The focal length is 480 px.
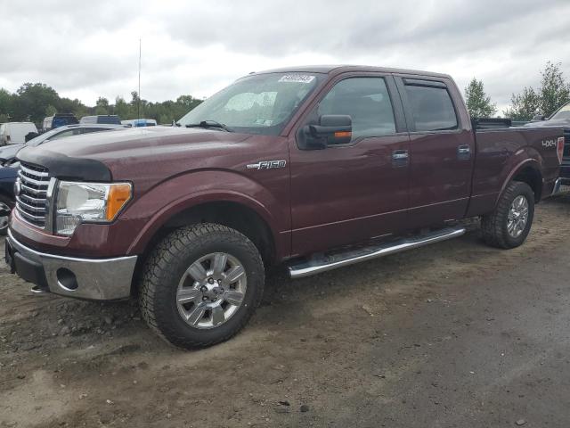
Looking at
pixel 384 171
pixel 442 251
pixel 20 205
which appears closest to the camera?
pixel 20 205

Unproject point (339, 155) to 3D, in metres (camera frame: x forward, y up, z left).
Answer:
(3.76, 0.45, -0.43)

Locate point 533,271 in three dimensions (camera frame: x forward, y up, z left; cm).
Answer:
(489, -58, -253)

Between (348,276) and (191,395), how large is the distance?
7.72 ft

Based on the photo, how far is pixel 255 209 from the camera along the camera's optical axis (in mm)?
3338

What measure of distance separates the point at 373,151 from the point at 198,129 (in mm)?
1433

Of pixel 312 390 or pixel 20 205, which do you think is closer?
pixel 312 390

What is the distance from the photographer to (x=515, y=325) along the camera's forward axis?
363cm

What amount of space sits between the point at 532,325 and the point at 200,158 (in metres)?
2.73

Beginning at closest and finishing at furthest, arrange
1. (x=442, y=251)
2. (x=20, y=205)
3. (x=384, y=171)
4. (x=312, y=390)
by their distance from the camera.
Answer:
(x=312, y=390), (x=20, y=205), (x=384, y=171), (x=442, y=251)

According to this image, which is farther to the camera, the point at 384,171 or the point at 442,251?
the point at 442,251

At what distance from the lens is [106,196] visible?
109 inches

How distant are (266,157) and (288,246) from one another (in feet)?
2.30

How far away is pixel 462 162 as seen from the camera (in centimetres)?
477

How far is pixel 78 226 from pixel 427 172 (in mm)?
3041

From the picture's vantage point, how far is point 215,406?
2615mm

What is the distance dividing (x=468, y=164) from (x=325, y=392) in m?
3.05

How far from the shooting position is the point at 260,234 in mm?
3588

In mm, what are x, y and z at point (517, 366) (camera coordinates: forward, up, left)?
(3025, -954, -1457)

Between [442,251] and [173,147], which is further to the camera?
[442,251]

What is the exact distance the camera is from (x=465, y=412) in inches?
100

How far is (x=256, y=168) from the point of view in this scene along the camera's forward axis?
3.33 m

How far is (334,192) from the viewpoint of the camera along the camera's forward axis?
3.76m
